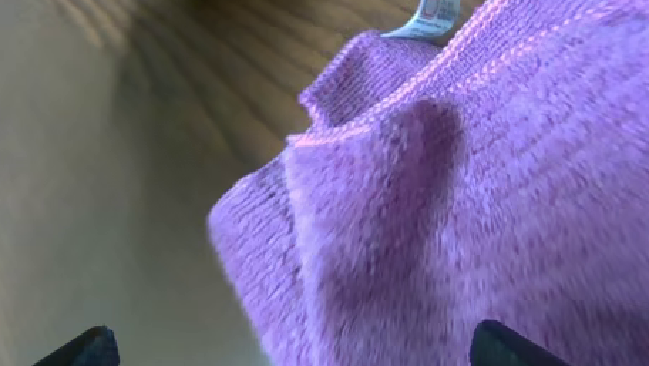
Looking through the camera, the spot at (33, 299) is about 24.6 centimetres away.
The camera is separated from the spot at (232, 66) by 22.2 centimetres.
The distance from the camera to the spot at (238, 365) comes out to 17.9 centimetres.
